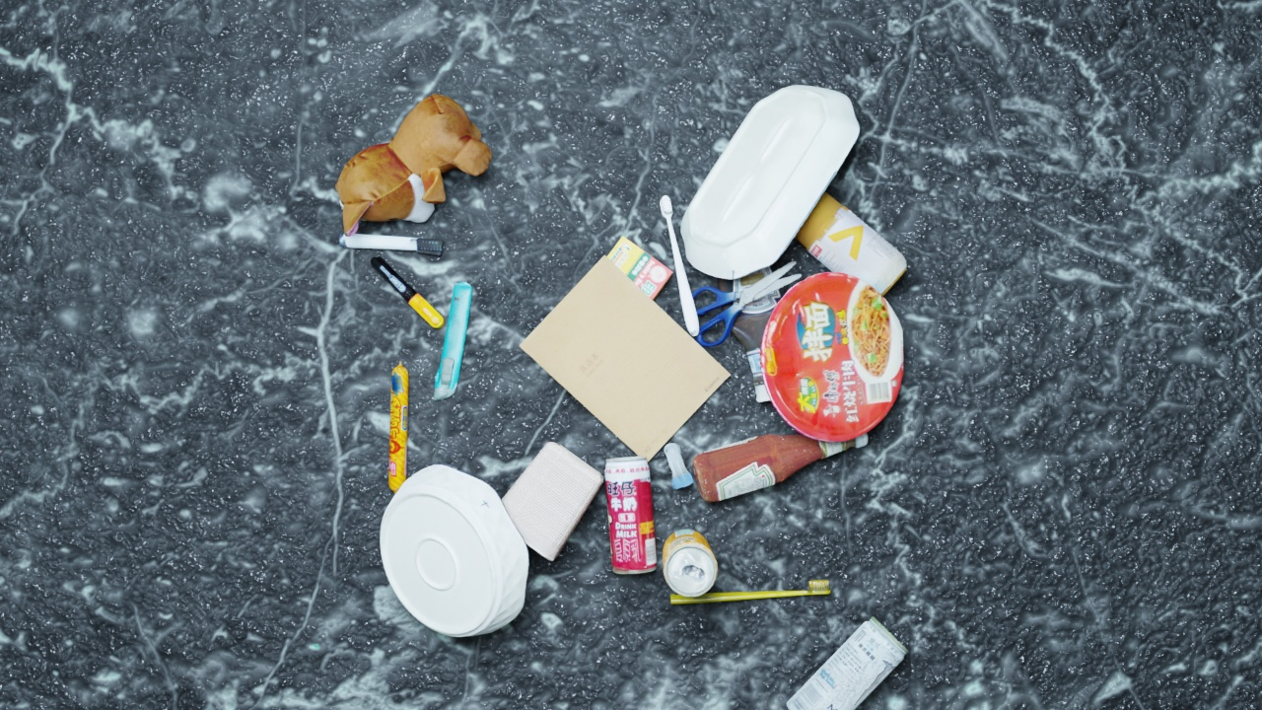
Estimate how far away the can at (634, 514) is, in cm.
107.0
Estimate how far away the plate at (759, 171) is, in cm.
106.1
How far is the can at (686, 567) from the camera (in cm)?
101.9
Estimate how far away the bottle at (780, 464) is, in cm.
106.8
